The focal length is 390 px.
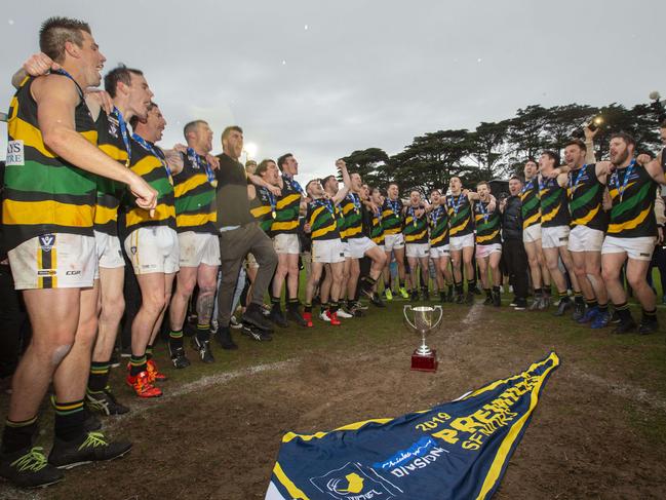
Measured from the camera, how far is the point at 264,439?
2770 millimetres

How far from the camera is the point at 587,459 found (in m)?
2.36

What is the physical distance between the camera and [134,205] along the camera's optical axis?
3.77 metres

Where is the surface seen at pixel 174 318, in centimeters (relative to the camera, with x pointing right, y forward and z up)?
(-189, 461, -82)

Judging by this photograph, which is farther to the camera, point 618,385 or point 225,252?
point 225,252

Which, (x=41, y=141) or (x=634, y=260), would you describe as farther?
(x=634, y=260)

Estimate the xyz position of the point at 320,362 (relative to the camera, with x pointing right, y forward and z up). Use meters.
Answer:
(-0.15, 4.64, -1.36)

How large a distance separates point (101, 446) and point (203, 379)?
163cm

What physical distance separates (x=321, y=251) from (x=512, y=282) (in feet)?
14.3

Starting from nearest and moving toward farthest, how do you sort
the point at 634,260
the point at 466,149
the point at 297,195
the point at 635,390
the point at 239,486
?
the point at 239,486
the point at 635,390
the point at 634,260
the point at 297,195
the point at 466,149

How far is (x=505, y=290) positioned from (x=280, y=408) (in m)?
9.51

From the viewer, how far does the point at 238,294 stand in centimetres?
705

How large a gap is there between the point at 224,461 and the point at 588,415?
2.70 metres

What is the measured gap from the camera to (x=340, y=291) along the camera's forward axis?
747cm

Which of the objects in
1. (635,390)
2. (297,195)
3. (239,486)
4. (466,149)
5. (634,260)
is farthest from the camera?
(466,149)

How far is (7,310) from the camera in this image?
163 inches

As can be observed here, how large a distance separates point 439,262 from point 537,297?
261 cm

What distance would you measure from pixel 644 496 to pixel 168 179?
4458 mm

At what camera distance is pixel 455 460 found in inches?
92.4

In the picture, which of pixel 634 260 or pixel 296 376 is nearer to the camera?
pixel 296 376

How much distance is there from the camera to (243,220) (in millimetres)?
5855

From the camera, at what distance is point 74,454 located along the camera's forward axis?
248 cm

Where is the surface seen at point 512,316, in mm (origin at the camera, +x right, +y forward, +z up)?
(3288, 7066, -1221)
